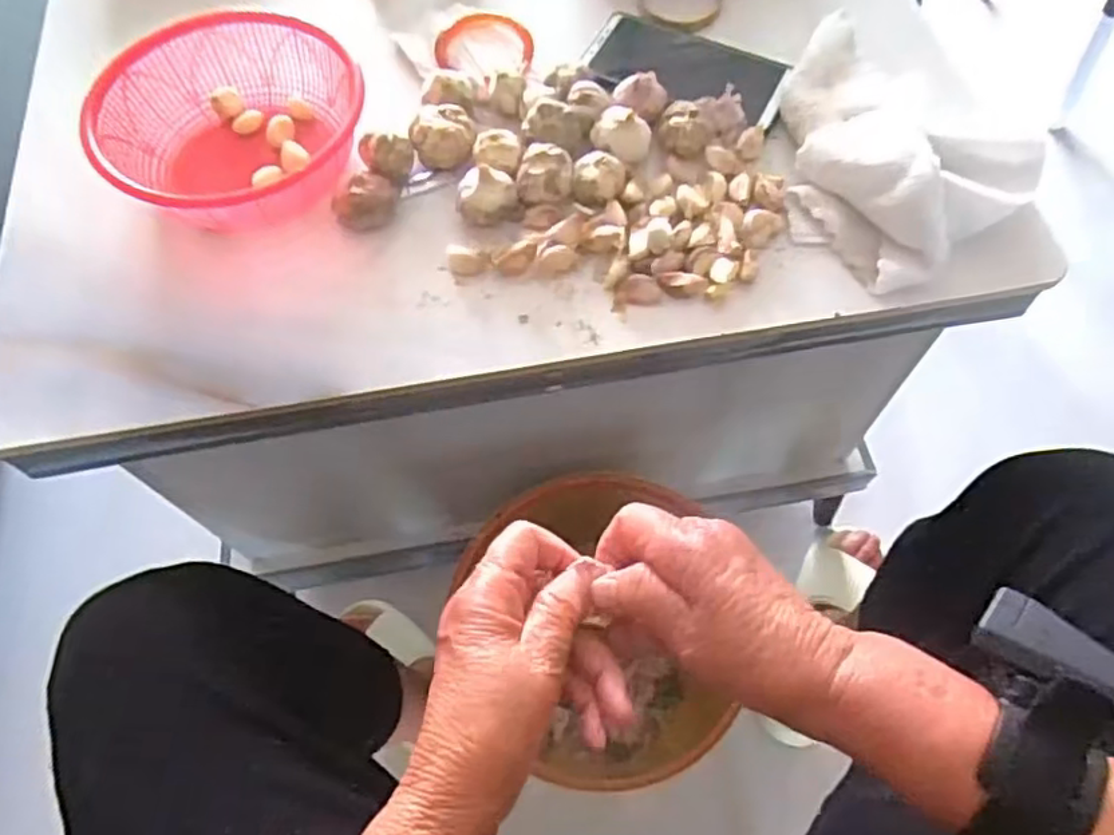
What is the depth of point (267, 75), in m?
0.498
